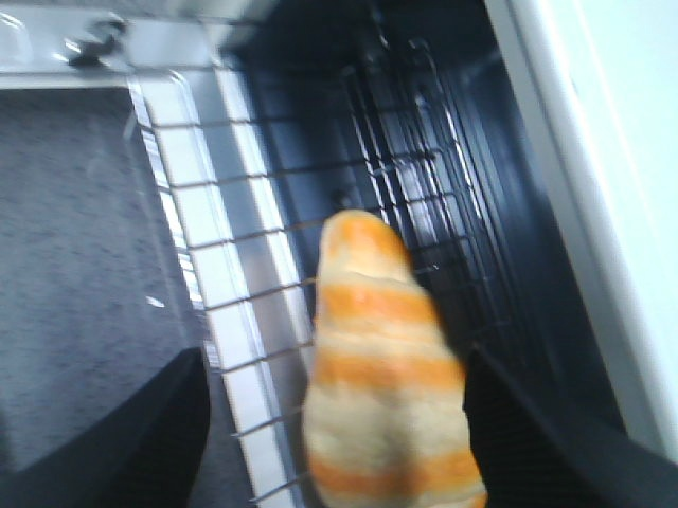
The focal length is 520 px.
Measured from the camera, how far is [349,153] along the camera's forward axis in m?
0.295

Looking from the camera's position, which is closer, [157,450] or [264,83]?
[157,450]

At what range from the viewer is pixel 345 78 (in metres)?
0.305

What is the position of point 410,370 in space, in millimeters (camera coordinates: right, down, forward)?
(23, 44, 179)

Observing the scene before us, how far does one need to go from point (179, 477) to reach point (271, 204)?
167 millimetres

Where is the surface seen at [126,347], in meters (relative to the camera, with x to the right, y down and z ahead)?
(-0.099, 0.048, 0.239)

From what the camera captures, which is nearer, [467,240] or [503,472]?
[503,472]

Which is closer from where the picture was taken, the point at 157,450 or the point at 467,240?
the point at 157,450

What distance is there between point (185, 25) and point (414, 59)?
132mm

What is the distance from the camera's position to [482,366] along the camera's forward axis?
10.4 cm

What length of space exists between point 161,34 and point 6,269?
0.401 feet

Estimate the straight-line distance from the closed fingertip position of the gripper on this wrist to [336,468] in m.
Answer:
0.070

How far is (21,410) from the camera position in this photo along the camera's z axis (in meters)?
0.211

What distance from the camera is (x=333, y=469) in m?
0.173

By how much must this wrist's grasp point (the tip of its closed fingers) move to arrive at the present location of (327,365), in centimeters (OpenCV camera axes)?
(-0.6, 1.2, 6.9)

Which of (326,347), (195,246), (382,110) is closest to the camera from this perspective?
(326,347)

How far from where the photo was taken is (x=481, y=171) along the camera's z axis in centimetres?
31.0

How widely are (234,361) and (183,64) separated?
5.43 inches

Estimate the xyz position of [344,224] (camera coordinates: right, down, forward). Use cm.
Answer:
(0.1, -0.7, 21.0)

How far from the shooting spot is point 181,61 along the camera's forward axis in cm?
24.1

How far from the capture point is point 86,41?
0.219m

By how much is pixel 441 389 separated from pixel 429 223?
14.3cm

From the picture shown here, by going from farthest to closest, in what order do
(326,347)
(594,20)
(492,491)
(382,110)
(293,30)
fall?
(382,110), (293,30), (326,347), (594,20), (492,491)

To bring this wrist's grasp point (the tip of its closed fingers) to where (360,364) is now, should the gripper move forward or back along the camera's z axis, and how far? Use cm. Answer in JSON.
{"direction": "forward", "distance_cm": 6.3}

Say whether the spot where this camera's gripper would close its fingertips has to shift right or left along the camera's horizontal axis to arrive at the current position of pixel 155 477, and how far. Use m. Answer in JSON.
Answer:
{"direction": "left", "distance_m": 0.030}

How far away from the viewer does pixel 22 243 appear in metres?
0.223

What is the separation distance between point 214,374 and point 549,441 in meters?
0.175
